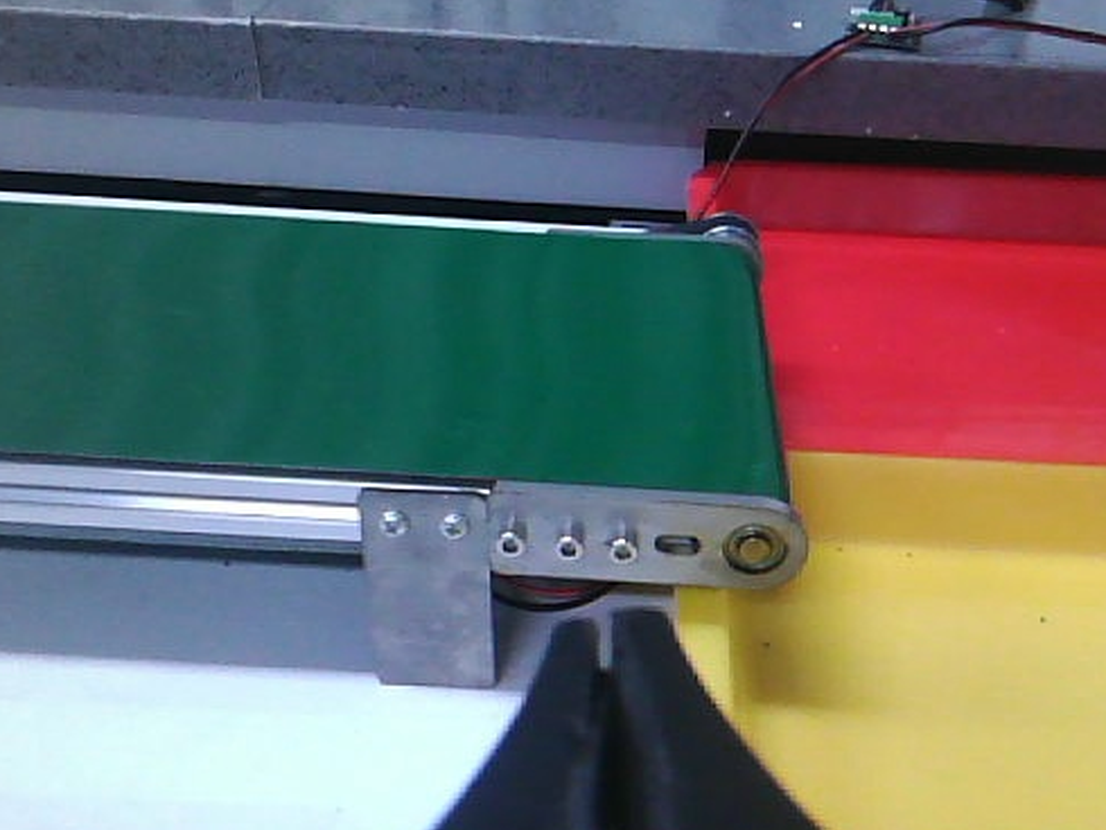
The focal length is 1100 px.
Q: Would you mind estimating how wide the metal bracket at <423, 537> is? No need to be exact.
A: About 3 cm, judging by the image.
